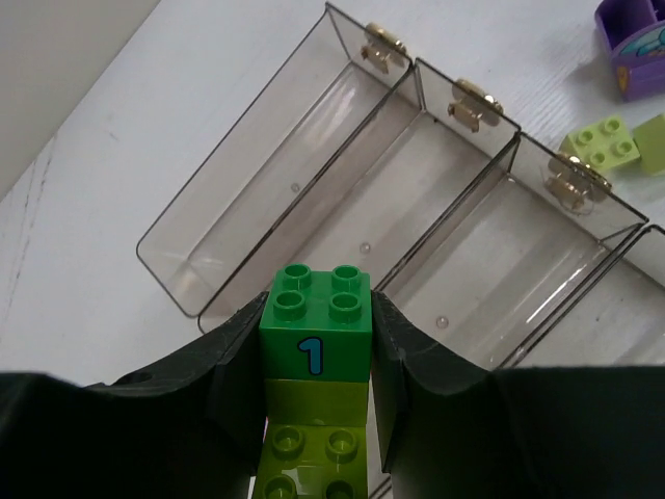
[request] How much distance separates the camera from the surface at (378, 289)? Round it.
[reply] roughly 24 cm
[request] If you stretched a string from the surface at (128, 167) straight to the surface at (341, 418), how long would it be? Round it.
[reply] roughly 36 cm
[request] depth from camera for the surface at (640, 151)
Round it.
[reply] roughly 25 cm
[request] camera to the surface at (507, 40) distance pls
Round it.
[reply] roughly 30 cm
